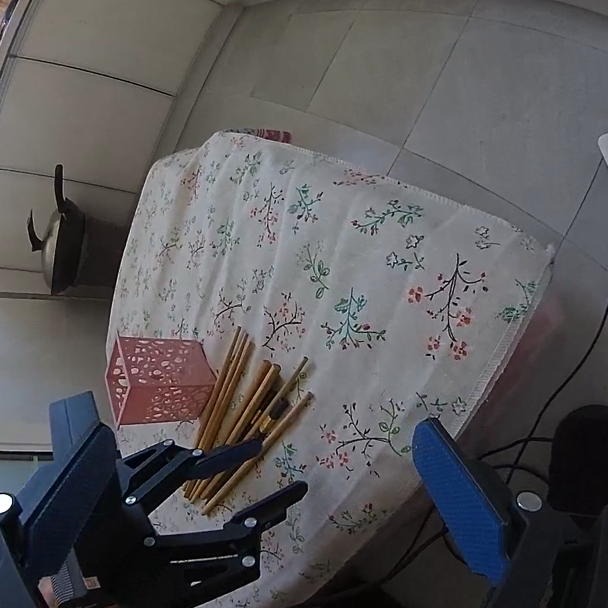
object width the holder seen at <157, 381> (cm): 9.4
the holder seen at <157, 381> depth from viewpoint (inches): 13.8
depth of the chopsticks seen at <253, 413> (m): 0.326
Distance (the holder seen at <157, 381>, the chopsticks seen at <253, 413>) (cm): 10.1
